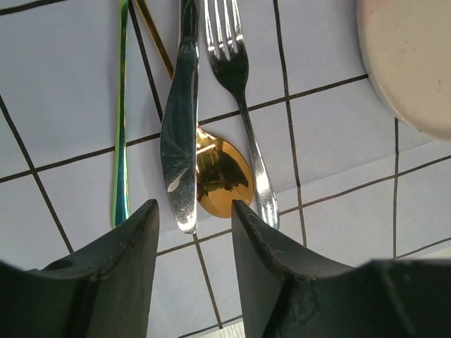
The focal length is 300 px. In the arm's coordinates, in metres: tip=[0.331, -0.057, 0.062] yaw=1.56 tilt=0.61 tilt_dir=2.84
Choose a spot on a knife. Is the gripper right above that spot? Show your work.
Knife: at (178, 123)
Going straight down, the gripper lands at: (182, 179)
Error right in the picture ≈ -0.002 m
Error up in the picture ≈ 0.034 m
Picture right, in the arm's axes = (cos(yaw), sin(yaw)) = (cos(1.56), sin(1.56)) = (0.011, 1.000)
Picture up, in the arm's axes = (-sin(yaw), cos(yaw)) = (-1.000, 0.011)
Move = error right × picture right + error up × picture up = -0.002 × (0.011, 1.000) + 0.034 × (-1.000, 0.011) = (-0.034, -0.002) m
Goal = tip + move = (0.331, -0.057) + (-0.034, -0.002) = (0.297, -0.059) m
Distance to move = √((-0.034)² + (-0.002)²) = 0.034 m
Lined up (within 0.02 m)? 0.034 ≥ 0.02, so no
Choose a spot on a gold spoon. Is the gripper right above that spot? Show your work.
Gold spoon: at (224, 175)
Going straight down, the gripper lands at: (182, 179)
Error right in the picture ≈ 0.026 m
Error up in the picture ≈ 0.001 m
Picture right, in the arm's axes = (cos(yaw), sin(yaw)) = (cos(1.56), sin(1.56)) = (0.011, 1.000)
Picture up, in the arm's axes = (-sin(yaw), cos(yaw)) = (-1.000, 0.011)
Move = error right × picture right + error up × picture up = 0.026 × (0.011, 1.000) + 0.001 × (-1.000, 0.011) = (-0.001, 0.026) m
Goal = tip + move = (0.331, -0.057) + (-0.001, 0.026) = (0.330, -0.031) m
Distance to move = √((-0.001)² + 0.026²) = 0.026 m
Lined up (within 0.02 m)? 0.026 ≥ 0.02, so no
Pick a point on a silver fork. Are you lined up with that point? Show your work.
Silver fork: at (230, 68)
Going straight down, the gripper lands at: (182, 179)
Error right in the picture ≈ 0.031 m
Error up in the picture ≈ 0.065 m
Picture right, in the arm's axes = (cos(yaw), sin(yaw)) = (cos(1.56), sin(1.56)) = (0.011, 1.000)
Picture up, in the arm's axes = (-sin(yaw), cos(yaw)) = (-1.000, 0.011)
Move = error right × picture right + error up × picture up = 0.031 × (0.011, 1.000) + 0.065 × (-1.000, 0.011) = (-0.065, 0.032) m
Goal = tip + move = (0.331, -0.057) + (-0.065, 0.032) = (0.266, -0.025) m
Distance to move = √((-0.065)² + 0.032²) = 0.072 m
Lined up (within 0.02 m)? 0.072 ≥ 0.02, so no
